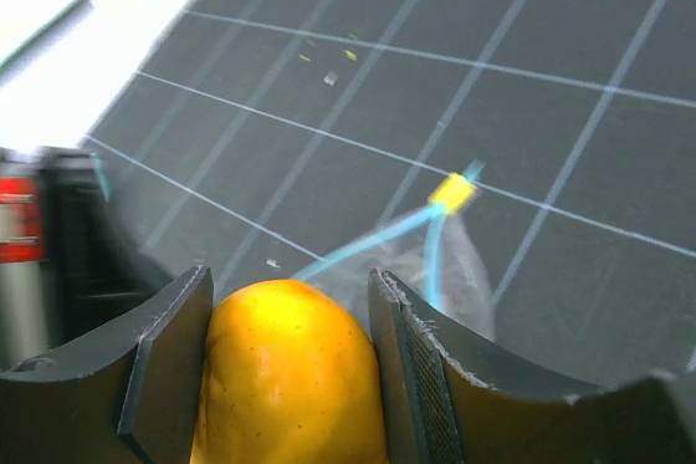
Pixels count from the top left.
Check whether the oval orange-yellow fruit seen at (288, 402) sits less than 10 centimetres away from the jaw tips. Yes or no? Yes.
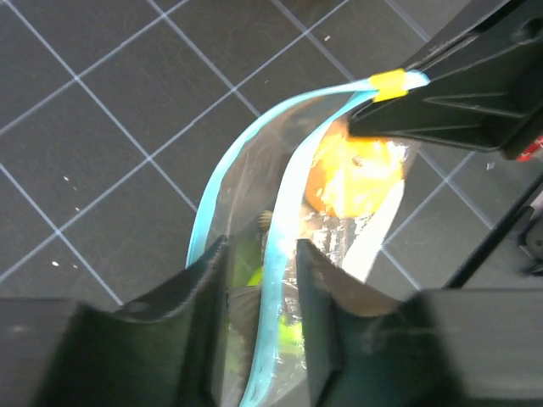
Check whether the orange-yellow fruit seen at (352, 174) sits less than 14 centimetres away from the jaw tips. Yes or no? Yes.
